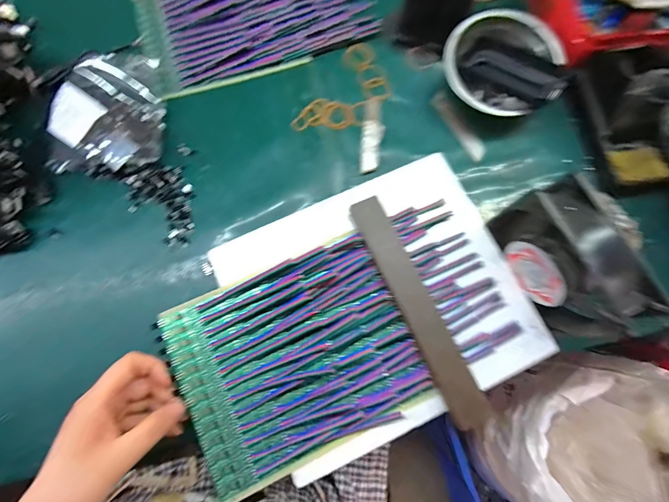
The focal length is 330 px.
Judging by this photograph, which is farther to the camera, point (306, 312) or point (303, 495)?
point (303, 495)

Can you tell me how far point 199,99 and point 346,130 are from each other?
180 mm

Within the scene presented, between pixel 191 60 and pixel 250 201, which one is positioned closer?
pixel 250 201

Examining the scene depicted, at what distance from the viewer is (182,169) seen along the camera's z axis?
375 millimetres

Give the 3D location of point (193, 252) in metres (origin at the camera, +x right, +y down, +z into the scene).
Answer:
(-0.149, 0.001, 0.350)

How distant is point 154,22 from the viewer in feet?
1.37

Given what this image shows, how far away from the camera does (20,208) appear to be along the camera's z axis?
1.130 feet

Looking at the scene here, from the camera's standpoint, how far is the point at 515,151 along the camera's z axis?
37.8 cm

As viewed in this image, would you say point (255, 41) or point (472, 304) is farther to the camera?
point (255, 41)

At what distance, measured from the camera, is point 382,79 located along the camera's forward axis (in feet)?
1.31

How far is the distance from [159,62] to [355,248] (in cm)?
33.2

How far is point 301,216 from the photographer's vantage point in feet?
1.07

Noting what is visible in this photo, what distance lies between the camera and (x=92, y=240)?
352 millimetres

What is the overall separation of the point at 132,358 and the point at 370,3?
0.47 m

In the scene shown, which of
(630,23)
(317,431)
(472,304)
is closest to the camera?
(317,431)

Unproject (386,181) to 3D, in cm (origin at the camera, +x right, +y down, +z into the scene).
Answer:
(5.3, -7.2, 33.5)

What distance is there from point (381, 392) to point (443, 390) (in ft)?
0.17

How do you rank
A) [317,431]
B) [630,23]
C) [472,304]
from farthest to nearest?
1. [630,23]
2. [472,304]
3. [317,431]

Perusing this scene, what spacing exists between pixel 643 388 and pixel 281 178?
730 millimetres

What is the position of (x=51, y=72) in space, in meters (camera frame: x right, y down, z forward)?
(-0.336, -0.212, 0.393)

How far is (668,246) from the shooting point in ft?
1.16

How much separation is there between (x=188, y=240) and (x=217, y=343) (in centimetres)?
12.3

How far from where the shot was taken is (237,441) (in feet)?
0.89
